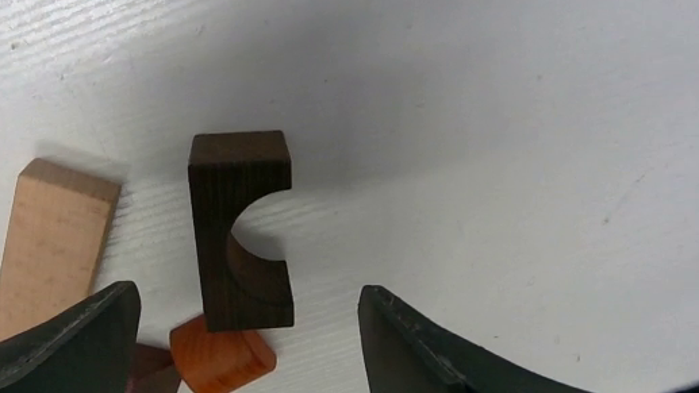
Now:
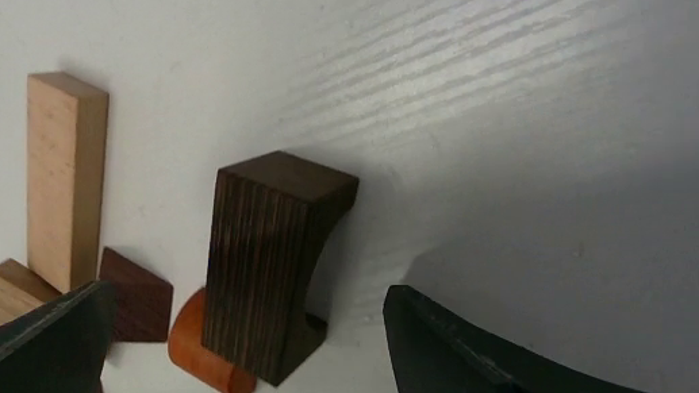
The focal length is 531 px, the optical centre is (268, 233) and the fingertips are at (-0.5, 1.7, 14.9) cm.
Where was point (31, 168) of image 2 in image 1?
[11, 277]
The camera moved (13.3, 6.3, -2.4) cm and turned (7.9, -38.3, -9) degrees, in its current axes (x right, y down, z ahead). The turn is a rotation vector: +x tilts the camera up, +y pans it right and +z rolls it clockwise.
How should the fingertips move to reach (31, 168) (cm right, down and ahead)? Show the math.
In image 1: (11, 277)
Lens distortion: small
Without the rotation = (11, 277) rotated by (-7.9, 38.3, 9) degrees = (374, 337)
Disparity in x = 374 - 31 = 343 px
Pixels from centre = 374 - 268 = 106 px
Depth = (focal length * move right - pixels from centre * move ahead) / disparity = (531 * 13.3 - 106 * (-2.4)) / 343 = (7062.3 - (-254.4)) / 343 = 7316.7 / 343 = 21.3 cm
Right of the camera = (x - centre x) * depth / focal length = (31 - 268) * 21.3 / 531 = -9.5 cm
Down from the camera = (y - centre y) * depth / focal length = (168 - 233) * 21.3 / 531 = -2.6 cm
Offset = (right, down, depth) - fingertips = (-9.5, -2.6, 21.3) - (-0.5, 1.7, 14.9) = (-9.0, -4.3, 6.4) cm
Between the fingers? no
